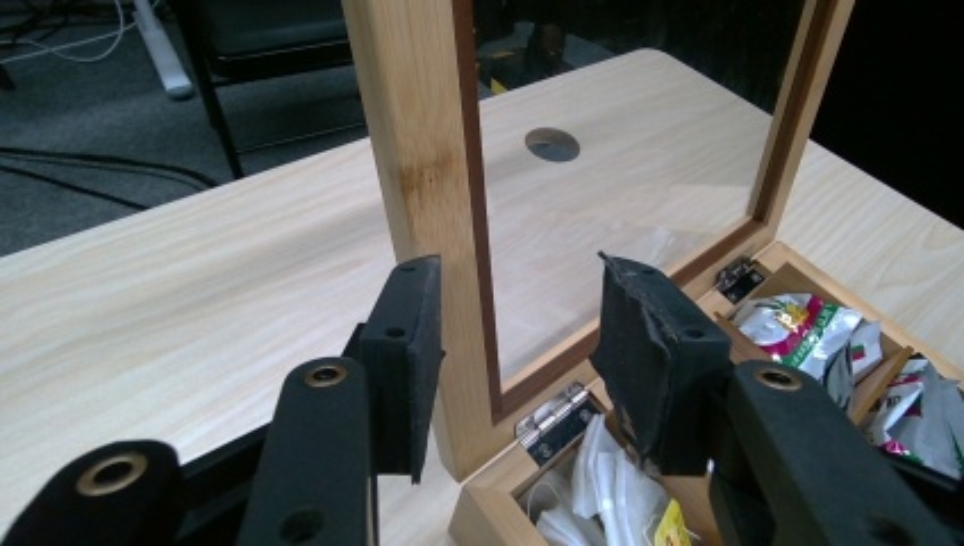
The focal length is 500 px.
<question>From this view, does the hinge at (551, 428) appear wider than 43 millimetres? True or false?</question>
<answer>False</answer>
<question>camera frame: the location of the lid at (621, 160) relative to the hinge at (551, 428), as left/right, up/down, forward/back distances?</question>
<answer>Right 21 millimetres / up 101 millimetres / back 25 millimetres</answer>
